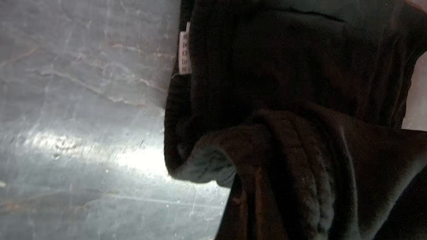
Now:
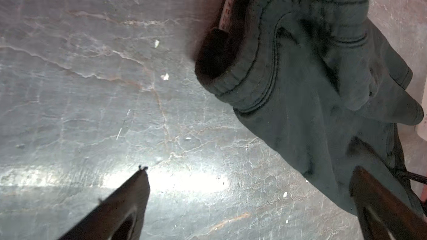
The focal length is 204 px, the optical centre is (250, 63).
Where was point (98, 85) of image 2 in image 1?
[125, 109]
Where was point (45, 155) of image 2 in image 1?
[74, 165]
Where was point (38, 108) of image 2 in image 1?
[73, 126]
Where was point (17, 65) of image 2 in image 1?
[60, 88]
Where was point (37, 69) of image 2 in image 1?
[76, 93]
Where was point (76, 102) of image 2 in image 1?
[104, 122]
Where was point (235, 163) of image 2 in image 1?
hidden
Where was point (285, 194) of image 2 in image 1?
hidden
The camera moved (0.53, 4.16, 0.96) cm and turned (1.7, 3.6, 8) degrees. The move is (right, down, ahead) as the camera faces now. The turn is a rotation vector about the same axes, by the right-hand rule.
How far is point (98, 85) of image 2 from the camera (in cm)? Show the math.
Match in image 1: (125, 109)
Lens distortion: small
Corrected for the turn = (125, 109) rotated by (-1.7, -3.6, -8) degrees = (114, 136)
Shift in y = 136 - 85 = 51 px
Pixels from centre = 136 - 63 = 73 px
Depth = (focal length * move down - pixels from centre * move ahead) / shift = (204 * 4.16 - 73 * 0.96) / 51 = (848.64 - 70.08) / 51 = 778.56 / 51 = 15.3 cm
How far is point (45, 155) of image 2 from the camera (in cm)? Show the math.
Match in image 1: (74, 165)
Lens distortion: small, but non-square pixels can throw off triangulation
Depth ~ 14.8 cm
